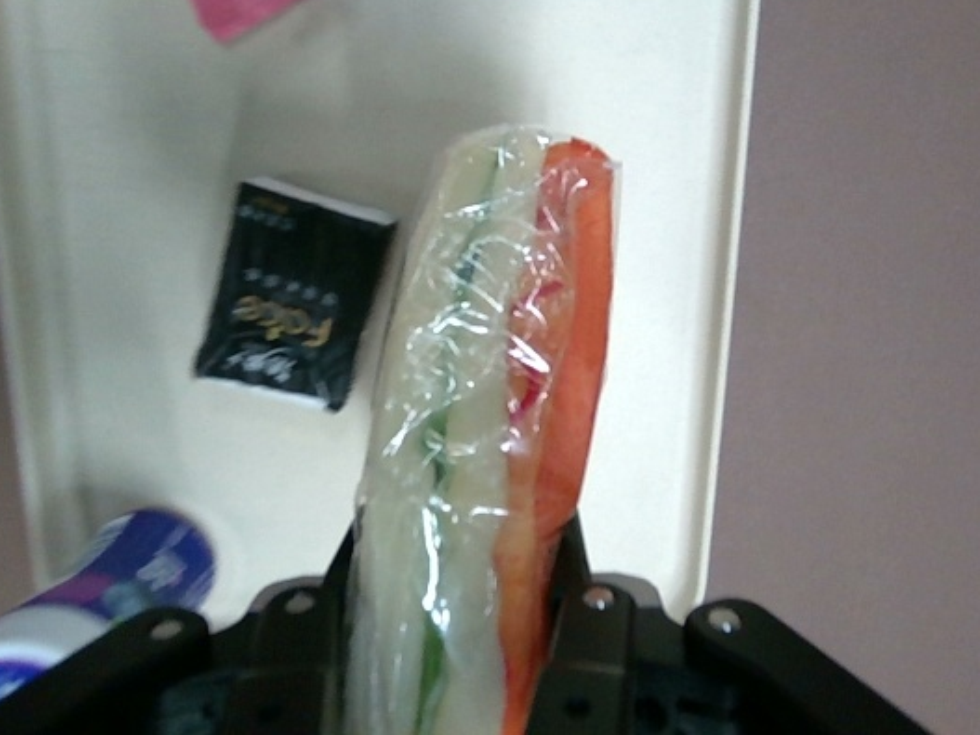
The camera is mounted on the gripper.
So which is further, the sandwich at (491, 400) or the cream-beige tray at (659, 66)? the cream-beige tray
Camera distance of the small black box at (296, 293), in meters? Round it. approx. 0.24m
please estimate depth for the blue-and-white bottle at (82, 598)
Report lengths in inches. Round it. approx. 9in
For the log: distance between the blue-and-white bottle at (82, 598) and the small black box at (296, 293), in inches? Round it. approx. 5in
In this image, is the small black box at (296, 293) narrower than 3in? yes
